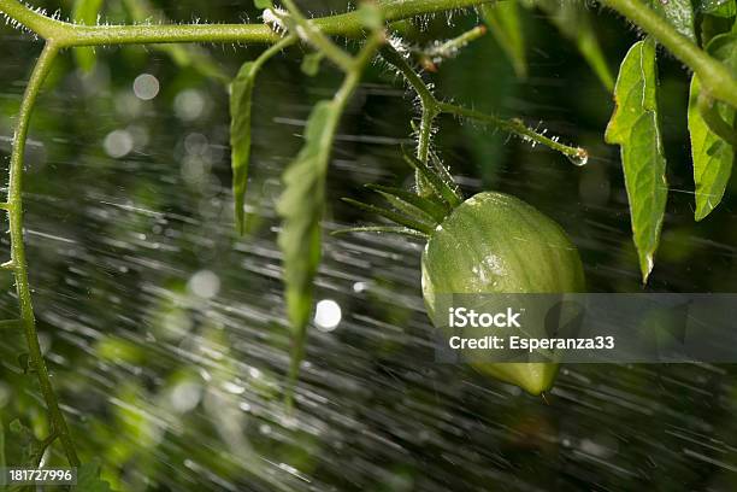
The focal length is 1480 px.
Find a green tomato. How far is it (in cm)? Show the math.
Location: (501, 267)
Opposite edges: (472, 197), (552, 382)
Span in pixels = √((552 - 472)² + (382 - 197)²) = 202 px
Real span ≈ 6.2 cm
Distance from the camera = focal length × real span / span in pixels = 1480 × 6.2 / 202 = 45.4 cm
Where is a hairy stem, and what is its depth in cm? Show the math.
Location: (18, 250)
Opposite edges: (43, 47), (72, 463)
Span in pixels = √((72 - 43)² + (463 - 47)²) = 417 px
Real span ≈ 13.3 cm
Distance from the camera = focal length × real span / span in pixels = 1480 × 13.3 / 417 = 47.2 cm
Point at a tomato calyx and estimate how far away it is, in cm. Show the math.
Location: (412, 203)
Opposite edges: (332, 233), (455, 183)
Span in pixels = √((455 - 332)² + (233 - 183)²) = 133 px
Real span ≈ 4.3 cm
Distance from the camera = focal length × real span / span in pixels = 1480 × 4.3 / 133 = 47.8 cm
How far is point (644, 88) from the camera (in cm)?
43.4
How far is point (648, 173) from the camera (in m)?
0.434
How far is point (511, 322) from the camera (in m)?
0.441
